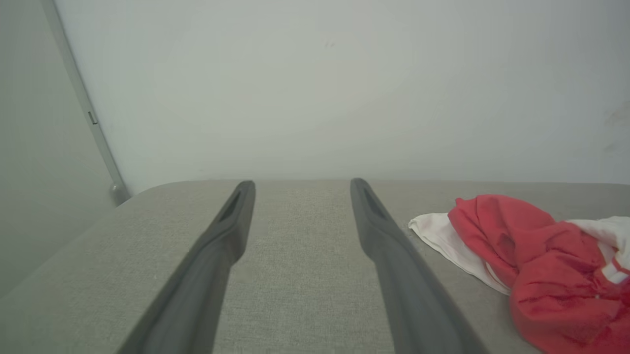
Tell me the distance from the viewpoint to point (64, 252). ~31.8 centimetres
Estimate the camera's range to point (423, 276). ~6.2 centimetres
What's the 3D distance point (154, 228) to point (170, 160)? ~41.9 centimetres
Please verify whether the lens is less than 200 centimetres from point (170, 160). yes
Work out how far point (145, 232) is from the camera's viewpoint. ~34.8 centimetres
